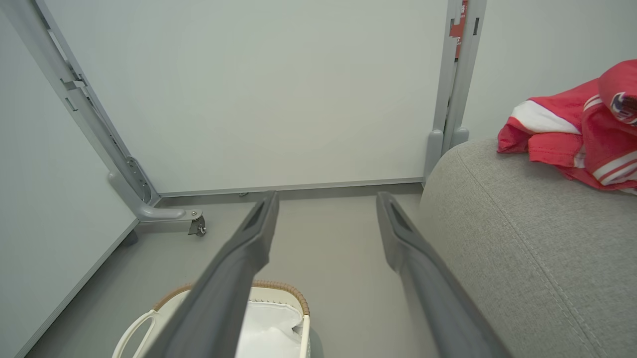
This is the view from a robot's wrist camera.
Does point (341, 254) lie farther from the camera than the clothing at (577, 136)?
yes
what is distance of the seat at (522, 238) to the camera
A rough figure will do. Use a full sentence.
From where the picture was taken, the seat at (522, 238) is about 0.25m away.
Of the two, the basket at (278, 286) and point (452, 86), which one is farther back? Use a full sentence.
When the basket at (278, 286) and point (452, 86) are compared by camera distance, the farther is point (452, 86).
Give me the direct distance from the basket at (278, 286) to the seat at (522, 238). A rough figure will do. Use a full sentence.
The seat at (522, 238) lies at a distance from the basket at (278, 286) of about 0.37m.
Point (113, 15) or point (165, 298): which one is nearer the camera? Use a full sentence.
Between point (113, 15) and point (165, 298), the one that comes first in depth is point (165, 298).
Can you tell how far point (268, 23) is from the camera? A rough figure will do. Tell me briefly.
Point (268, 23) appears at a camera distance of 0.56m.
Guess how far point (420, 30) is from the lens. A rough figure will do. Tell me briefly.
The z-distance from the camera to point (420, 30) is 0.55m.
